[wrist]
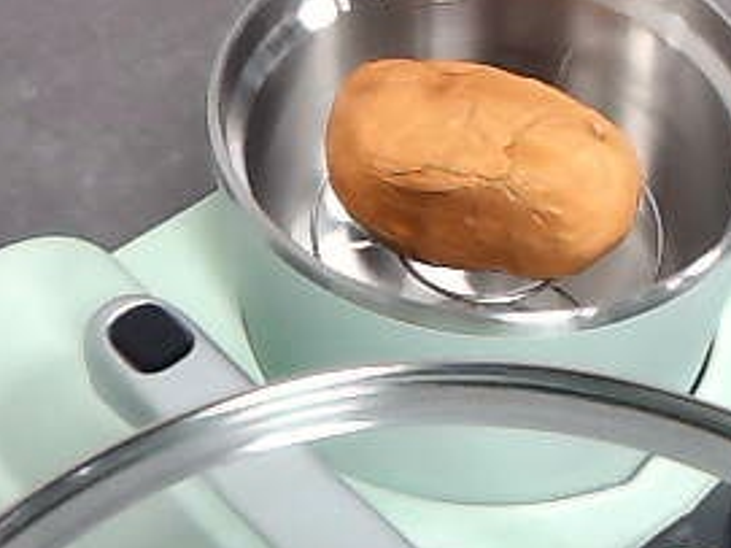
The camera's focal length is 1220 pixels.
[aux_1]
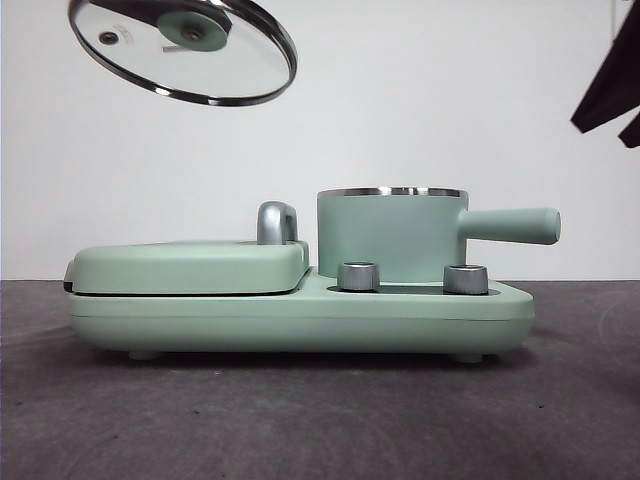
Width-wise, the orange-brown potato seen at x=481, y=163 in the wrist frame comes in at 56 millimetres.
